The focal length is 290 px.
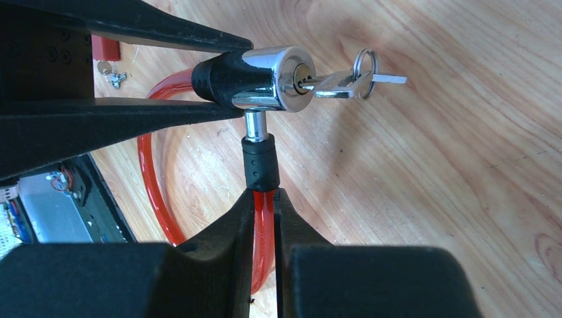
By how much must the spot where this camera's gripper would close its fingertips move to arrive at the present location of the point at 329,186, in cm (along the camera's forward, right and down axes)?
(2.4, 3.7, -0.2)

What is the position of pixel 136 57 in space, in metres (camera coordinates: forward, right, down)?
(0.280, -0.140, -0.099)

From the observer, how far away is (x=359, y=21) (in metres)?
0.14

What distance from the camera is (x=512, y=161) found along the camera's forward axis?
0.379 feet

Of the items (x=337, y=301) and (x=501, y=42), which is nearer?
(x=337, y=301)

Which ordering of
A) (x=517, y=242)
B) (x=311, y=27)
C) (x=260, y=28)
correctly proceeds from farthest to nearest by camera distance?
(x=260, y=28) → (x=311, y=27) → (x=517, y=242)

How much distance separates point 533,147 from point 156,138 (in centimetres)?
28.8

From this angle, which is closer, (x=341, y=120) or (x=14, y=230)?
(x=341, y=120)

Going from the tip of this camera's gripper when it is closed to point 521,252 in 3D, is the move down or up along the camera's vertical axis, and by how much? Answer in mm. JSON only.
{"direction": "down", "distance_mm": 21}

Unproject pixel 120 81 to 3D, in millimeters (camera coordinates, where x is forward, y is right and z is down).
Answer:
(311, -173, -83)

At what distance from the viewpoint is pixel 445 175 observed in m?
0.13

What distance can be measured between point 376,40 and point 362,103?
3.1cm

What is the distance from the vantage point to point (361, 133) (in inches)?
6.03

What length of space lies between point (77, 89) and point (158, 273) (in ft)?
0.43

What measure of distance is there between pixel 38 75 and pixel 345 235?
170mm

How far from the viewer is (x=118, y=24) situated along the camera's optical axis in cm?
9.4

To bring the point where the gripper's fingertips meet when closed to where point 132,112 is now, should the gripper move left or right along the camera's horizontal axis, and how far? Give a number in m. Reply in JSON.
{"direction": "left", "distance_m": 0.048}

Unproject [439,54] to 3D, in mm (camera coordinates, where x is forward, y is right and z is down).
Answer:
(123, 70, -45)

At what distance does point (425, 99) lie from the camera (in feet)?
0.43

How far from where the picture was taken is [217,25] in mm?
203

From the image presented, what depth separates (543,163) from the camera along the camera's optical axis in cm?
11.0

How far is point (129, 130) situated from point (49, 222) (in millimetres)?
793

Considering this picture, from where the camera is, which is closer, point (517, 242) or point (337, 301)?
point (337, 301)

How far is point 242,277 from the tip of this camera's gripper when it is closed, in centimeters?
6.1

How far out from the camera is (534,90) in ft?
0.35

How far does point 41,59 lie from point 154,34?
5.1 centimetres

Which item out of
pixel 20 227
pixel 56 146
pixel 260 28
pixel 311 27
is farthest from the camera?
pixel 20 227
